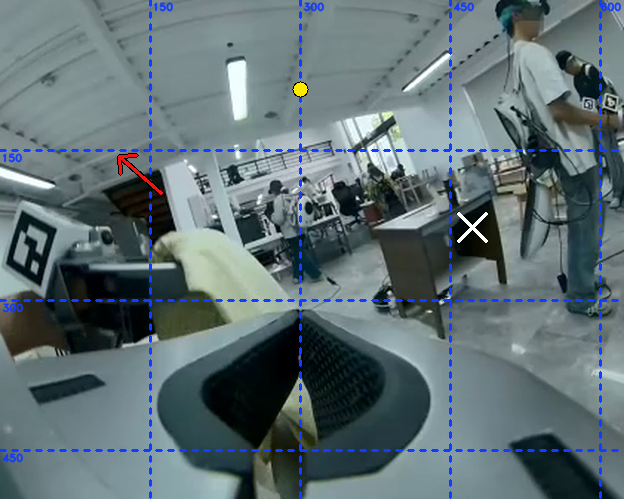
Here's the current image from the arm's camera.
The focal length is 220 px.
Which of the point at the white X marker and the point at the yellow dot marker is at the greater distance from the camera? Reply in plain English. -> The point at the yellow dot marker is farther.
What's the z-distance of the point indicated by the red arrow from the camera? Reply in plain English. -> 9.3 feet from the camera.
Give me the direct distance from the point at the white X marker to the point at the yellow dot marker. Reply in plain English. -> Close to 9.0 feet.
